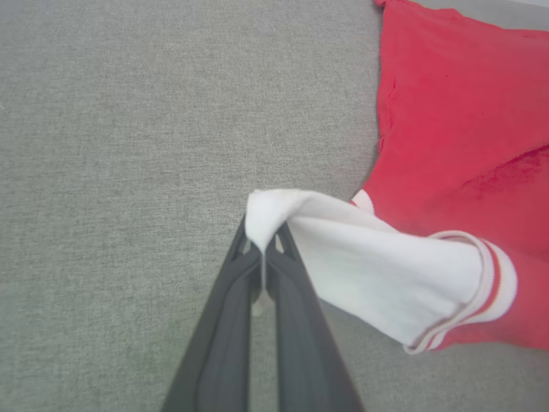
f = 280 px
Input: How far is the spot at 212,241 from me, looking through this camera?
Output: 15.6 centimeters
Input: What's the z-distance of the spot at 19,142 from the camera?
Output: 16.6 centimeters
Input: Depth reading at the spot at 171,275?
Output: 14.6 centimeters
Input: what depth is the spot at 360,80 at
Output: 22.4 centimeters
Input: Please compare the spot at 113,17 and the spot at 262,150 and say which is nearer to the camera.
Output: the spot at 262,150
Input: Looking at this photo, what's the depth of the spot at 419,31?
Output: 25.9 centimeters
Input: How far are the spot at 360,80 and the spot at 419,31 from each other?
Output: 10.2 centimeters
